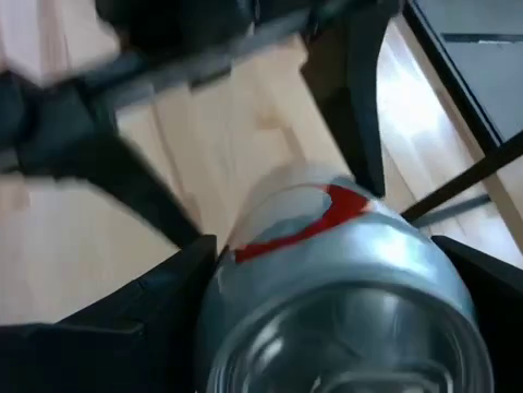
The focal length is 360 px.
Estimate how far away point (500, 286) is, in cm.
7.4
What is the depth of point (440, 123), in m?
0.434
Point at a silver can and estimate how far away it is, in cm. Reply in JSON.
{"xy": [338, 314], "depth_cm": 6.6}
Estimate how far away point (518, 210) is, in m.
0.198
